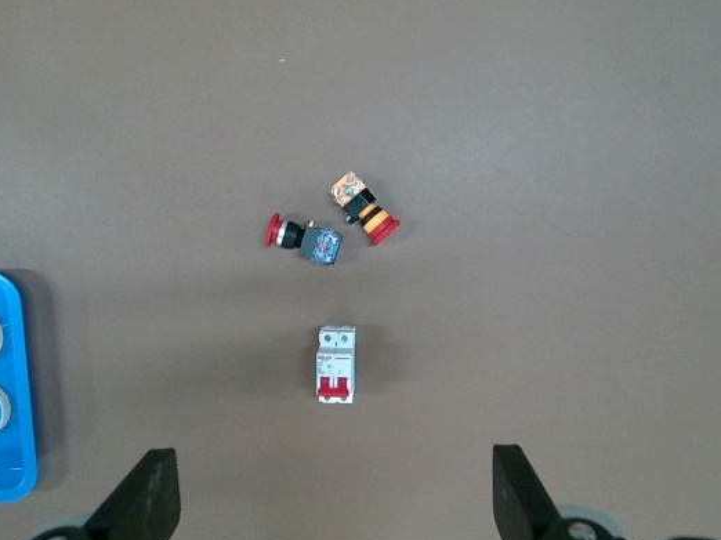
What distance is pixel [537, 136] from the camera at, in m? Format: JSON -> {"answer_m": 0.56}
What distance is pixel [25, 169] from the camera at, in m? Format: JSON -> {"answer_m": 0.59}
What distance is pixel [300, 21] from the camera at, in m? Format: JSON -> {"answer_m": 0.56}
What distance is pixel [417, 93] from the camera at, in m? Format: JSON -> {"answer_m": 0.56}
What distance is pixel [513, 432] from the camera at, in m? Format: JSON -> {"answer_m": 0.60}
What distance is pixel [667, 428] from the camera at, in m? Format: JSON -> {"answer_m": 0.59}
